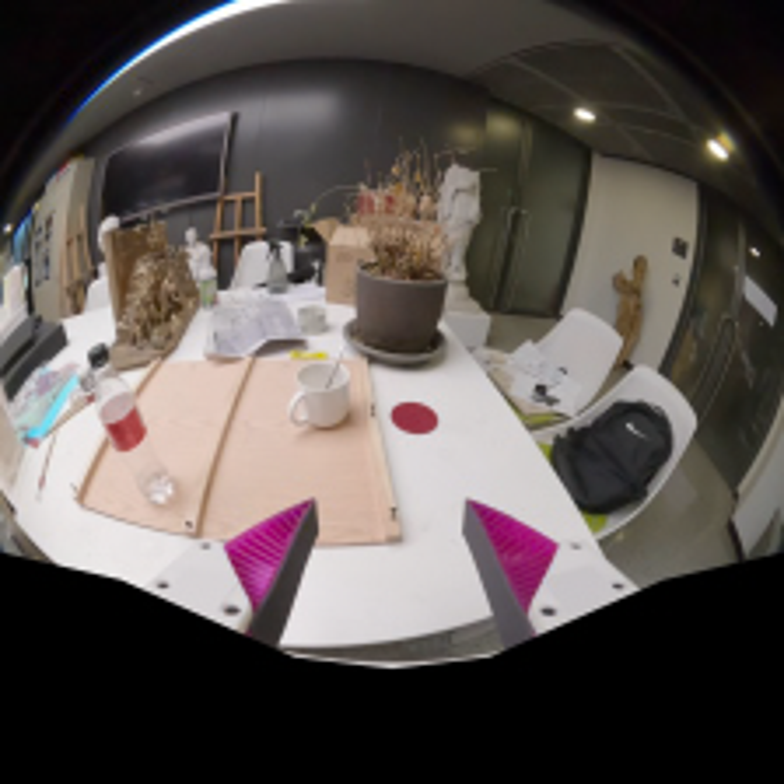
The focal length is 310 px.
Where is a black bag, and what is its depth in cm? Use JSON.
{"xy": [607, 463], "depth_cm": 74.9}
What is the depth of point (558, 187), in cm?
254.7
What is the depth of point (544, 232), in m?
2.892
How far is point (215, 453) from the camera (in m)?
0.413
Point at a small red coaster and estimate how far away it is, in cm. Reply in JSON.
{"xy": [411, 418], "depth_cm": 57.4}
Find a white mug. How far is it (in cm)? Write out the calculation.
Location: (323, 407)
Edge pixels: (299, 395), (348, 395)
Size in the image = 348 - 299 = 49 px
Real size: about 7.9 cm
Depth = focal length * real size / size in the image = 310 * 7.9 / 49 = 50.0 cm
